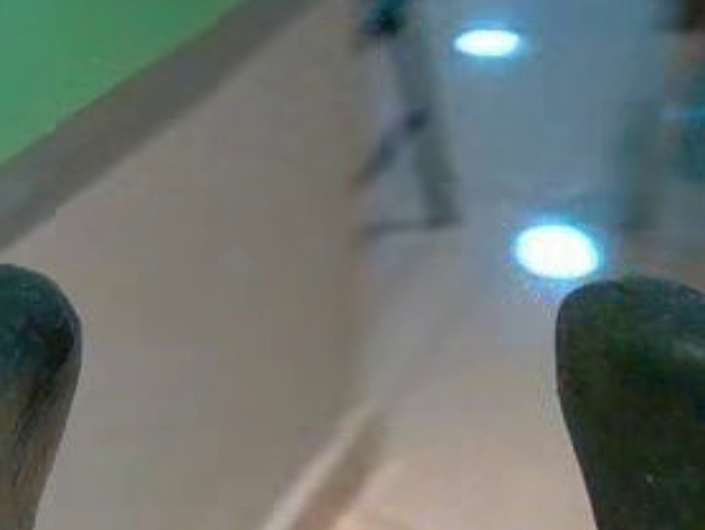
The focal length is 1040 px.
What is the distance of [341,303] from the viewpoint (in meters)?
0.872

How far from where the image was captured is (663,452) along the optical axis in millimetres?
84

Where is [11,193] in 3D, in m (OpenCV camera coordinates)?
(-0.151, -0.031, 0.443)

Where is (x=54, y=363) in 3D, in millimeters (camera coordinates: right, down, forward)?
(-28, 9, 94)

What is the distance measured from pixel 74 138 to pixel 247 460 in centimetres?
41.9

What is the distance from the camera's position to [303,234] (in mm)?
780

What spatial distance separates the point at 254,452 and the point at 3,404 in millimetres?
773

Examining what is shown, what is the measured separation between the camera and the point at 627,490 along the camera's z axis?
0.092 meters

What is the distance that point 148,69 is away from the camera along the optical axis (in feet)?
1.654

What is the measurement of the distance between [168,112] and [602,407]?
1.536 feet

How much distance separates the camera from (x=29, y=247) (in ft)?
1.553

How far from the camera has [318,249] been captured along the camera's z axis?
80.6 cm

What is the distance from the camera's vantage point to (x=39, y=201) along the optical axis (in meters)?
0.465

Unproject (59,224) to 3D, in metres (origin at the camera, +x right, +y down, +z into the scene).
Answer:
(-0.142, -0.019, 0.488)

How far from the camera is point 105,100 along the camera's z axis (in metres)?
0.480
